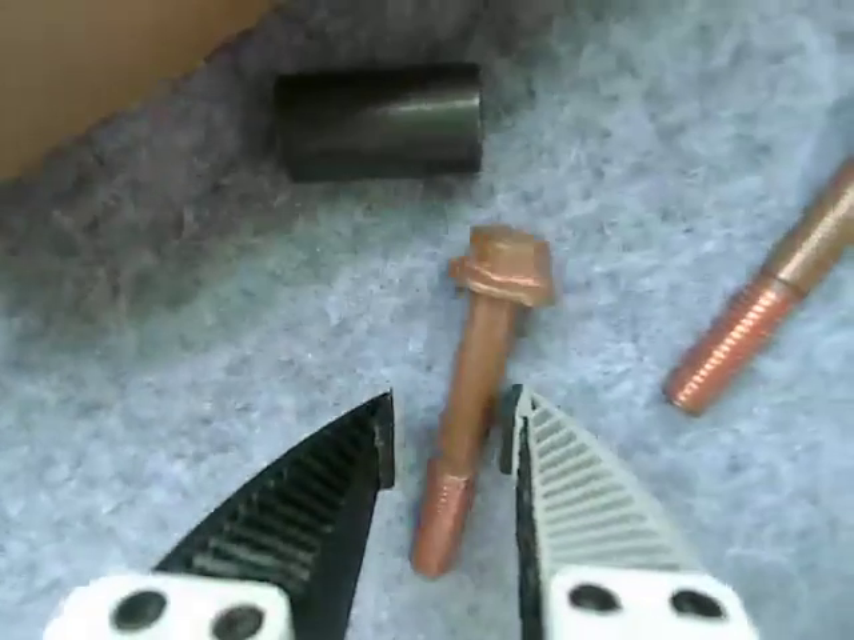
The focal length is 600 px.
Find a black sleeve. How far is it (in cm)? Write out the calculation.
Pixel: (380, 120)
Edge pixels: (274, 128), (481, 117)
Span in pixels = sqrt((481 - 274)^2 + (128 - 117)^2) = 207 px
Physical span ≈ 3.1 cm
Depth = focal length * physical span / span in pixels = 600 * 3.1 / 207 = 9.0 cm
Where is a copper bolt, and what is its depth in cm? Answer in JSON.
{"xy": [474, 387], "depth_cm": 11.1}
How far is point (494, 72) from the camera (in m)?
0.101
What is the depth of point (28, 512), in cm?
13.2
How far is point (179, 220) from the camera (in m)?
0.112
